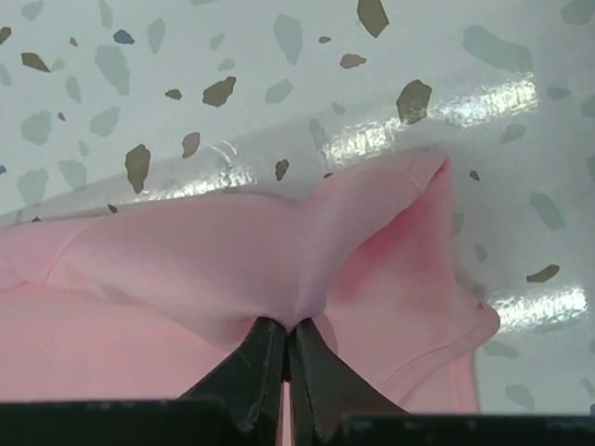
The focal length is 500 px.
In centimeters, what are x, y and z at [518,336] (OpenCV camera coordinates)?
(10.2, 5.3, 22.8)

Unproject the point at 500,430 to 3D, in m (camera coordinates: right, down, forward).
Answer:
(0.013, 0.014, 0.032)

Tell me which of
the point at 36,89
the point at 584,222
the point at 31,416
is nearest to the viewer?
the point at 31,416

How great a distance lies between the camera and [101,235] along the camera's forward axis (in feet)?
0.859

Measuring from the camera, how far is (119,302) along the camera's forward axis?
0.882 ft

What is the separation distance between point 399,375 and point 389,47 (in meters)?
0.150

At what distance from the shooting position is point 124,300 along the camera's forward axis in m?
0.268

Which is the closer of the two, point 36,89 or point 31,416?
point 31,416

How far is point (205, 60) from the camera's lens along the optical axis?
244 millimetres

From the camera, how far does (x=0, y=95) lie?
27.2 centimetres

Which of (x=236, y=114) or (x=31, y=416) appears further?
(x=236, y=114)

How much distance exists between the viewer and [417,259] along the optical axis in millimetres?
228

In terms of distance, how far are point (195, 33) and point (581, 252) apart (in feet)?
0.666

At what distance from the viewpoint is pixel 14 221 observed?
0.282 metres

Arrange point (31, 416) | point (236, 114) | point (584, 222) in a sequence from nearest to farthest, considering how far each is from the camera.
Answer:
point (31, 416) → point (584, 222) → point (236, 114)

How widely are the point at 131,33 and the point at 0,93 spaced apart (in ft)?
0.281

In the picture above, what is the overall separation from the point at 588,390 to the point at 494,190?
0.103m

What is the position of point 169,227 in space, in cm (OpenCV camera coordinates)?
(-6.5, 0.2, 25.1)

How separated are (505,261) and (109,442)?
0.221m

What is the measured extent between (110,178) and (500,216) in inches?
7.68

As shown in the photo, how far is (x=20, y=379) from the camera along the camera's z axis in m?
0.296

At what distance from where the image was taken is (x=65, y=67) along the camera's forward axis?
261 millimetres

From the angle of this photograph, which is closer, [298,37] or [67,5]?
[298,37]
